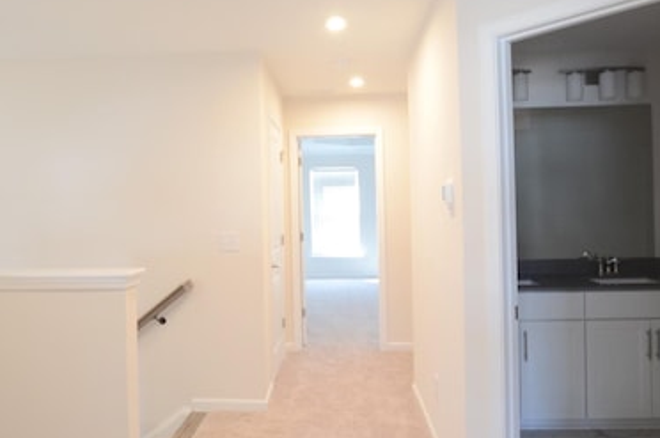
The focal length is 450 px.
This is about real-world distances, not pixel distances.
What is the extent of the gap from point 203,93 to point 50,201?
4.73 ft

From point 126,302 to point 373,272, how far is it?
769 centimetres

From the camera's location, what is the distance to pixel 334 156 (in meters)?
9.46

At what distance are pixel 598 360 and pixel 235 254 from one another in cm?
252

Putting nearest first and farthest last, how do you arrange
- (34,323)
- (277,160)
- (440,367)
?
(34,323) < (440,367) < (277,160)

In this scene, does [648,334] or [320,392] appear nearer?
[648,334]

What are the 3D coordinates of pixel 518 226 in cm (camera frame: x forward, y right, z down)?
(356, 143, 5)

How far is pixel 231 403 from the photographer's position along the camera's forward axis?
329cm

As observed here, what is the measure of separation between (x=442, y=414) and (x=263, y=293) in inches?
57.1

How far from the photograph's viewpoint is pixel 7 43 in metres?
2.88

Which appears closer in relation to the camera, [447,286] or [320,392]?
[447,286]

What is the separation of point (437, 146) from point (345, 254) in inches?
282

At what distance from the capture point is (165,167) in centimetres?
328

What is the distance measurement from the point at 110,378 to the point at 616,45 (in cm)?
390

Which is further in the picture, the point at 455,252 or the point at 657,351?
the point at 657,351

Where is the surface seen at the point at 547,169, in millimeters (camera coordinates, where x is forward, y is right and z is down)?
(3544, 1637, -385)

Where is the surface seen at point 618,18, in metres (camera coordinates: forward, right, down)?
(2.91, 1.78, -1.26)

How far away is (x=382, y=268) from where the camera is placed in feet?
15.5

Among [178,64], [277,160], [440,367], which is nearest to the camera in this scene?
[440,367]

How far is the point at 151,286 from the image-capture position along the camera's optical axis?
3.30 meters

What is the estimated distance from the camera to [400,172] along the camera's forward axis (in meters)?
4.70

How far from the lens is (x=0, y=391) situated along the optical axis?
2.15 metres

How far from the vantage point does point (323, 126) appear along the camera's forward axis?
4.72 m
